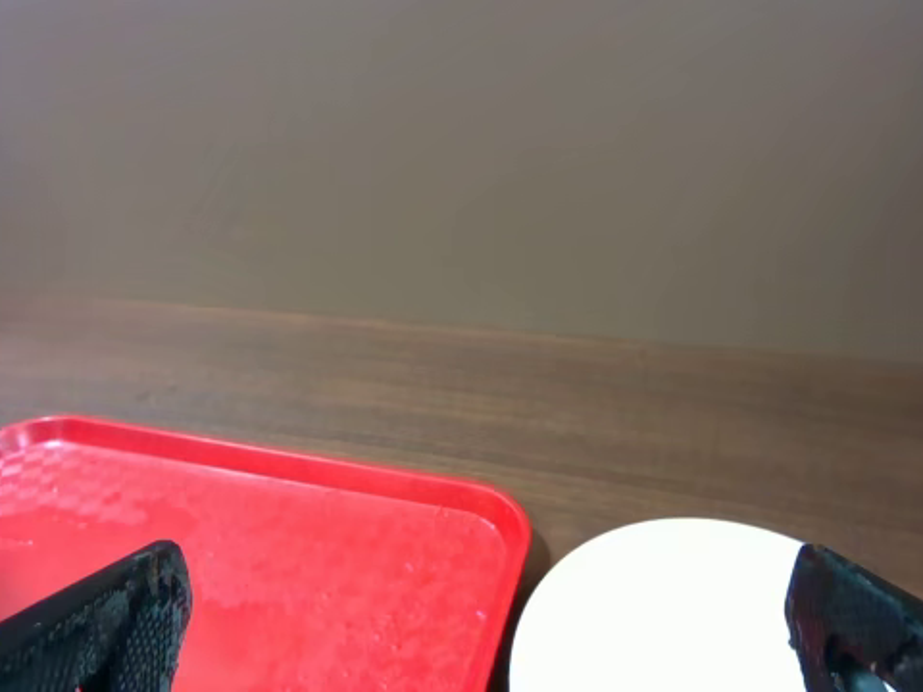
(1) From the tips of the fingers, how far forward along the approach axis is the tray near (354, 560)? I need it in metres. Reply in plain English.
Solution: Moving straight along its axis, the tool tip reaches the level of the tray near (354, 560) after 0.196 m.
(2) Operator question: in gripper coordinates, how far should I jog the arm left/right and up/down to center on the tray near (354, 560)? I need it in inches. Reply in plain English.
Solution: The alignment correction needed for the tray near (354, 560) in the tool frame is 3.0 in left and 7.3 in down.
